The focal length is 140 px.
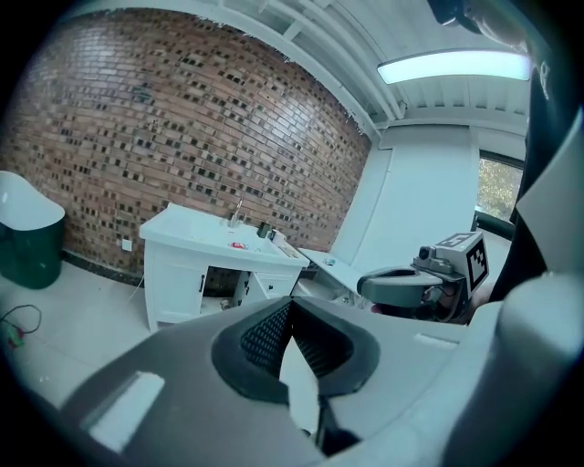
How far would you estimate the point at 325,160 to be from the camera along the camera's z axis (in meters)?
1.370

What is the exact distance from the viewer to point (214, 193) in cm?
95.0

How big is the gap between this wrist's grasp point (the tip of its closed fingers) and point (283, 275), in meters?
0.877

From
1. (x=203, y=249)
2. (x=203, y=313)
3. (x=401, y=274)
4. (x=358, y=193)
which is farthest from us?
(x=358, y=193)

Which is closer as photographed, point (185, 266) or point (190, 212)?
point (185, 266)

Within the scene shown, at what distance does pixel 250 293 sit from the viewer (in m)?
0.793

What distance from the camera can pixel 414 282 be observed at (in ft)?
0.373

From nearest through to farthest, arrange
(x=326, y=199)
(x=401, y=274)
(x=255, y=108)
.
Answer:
(x=401, y=274), (x=255, y=108), (x=326, y=199)

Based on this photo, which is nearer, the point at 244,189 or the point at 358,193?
the point at 244,189

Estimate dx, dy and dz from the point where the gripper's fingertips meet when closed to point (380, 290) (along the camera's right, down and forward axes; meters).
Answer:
(0.090, 0.010, 0.020)

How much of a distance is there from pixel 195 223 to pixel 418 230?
197.0 cm

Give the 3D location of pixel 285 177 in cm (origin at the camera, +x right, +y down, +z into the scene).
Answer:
(-6.4, -51.0, 120.7)

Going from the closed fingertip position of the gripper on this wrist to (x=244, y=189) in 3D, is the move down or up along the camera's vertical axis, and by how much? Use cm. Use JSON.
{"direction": "up", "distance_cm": 40.9}

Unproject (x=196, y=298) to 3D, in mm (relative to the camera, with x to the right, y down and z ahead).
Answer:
(-562, 388, 672)

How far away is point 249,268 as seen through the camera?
0.787 meters

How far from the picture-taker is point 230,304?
0.959m

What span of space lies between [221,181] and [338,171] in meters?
1.292

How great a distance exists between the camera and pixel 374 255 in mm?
1422

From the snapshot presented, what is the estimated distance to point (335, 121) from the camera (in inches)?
49.76

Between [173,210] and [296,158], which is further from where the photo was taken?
[296,158]

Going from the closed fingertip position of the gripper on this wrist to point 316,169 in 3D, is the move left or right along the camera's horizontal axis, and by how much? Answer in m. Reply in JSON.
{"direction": "right", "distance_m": 0.241}

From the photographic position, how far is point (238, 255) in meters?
0.689

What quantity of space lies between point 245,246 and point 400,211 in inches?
63.53

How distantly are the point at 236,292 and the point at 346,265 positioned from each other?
47.39 inches

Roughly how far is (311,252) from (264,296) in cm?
98.5

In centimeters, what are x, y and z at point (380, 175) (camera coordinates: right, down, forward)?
(114.9, -75.4, 155.1)

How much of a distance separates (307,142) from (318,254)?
47.48 inches
